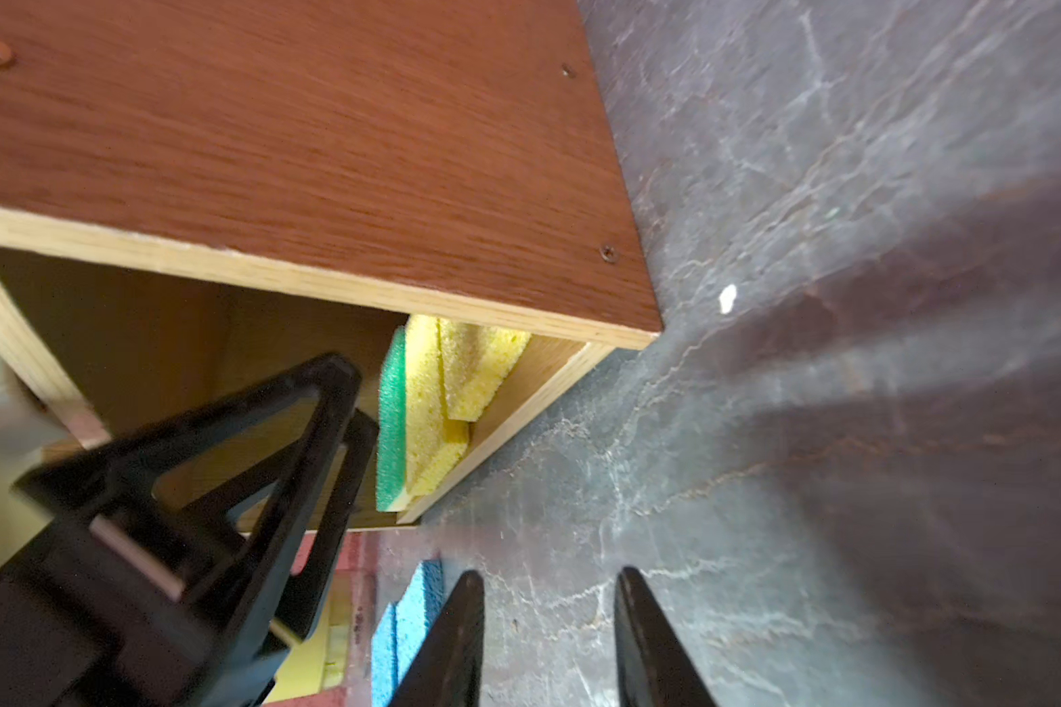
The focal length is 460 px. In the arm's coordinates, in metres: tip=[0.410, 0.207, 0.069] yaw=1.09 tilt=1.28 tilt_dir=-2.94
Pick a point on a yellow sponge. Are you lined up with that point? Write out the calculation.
Yellow sponge: at (479, 351)
Where the gripper would land, going straight down: (727, 582)
Error right in the image ~ -0.084 m
Error up in the image ~ 0.079 m
Image right, in the arm's axes = (cos(yaw), sin(yaw)) = (cos(1.09), sin(1.09)) = (0.462, 0.887)
Image up, in the arm's axes = (-sin(yaw), cos(yaw)) = (-0.887, 0.462)
Move = error right * image right + error up * image up = -0.084 * (0.462, 0.887) + 0.079 * (-0.887, 0.462) = (-0.109, -0.038) m
Target = tip + move = (0.410, 0.207) + (-0.109, -0.038) = (0.301, 0.169) m
Length of the move = sqrt((-0.109)**2 + (-0.038)**2) = 0.115 m
Lined up (within 0.02 m)? 0.115 >= 0.02, so no
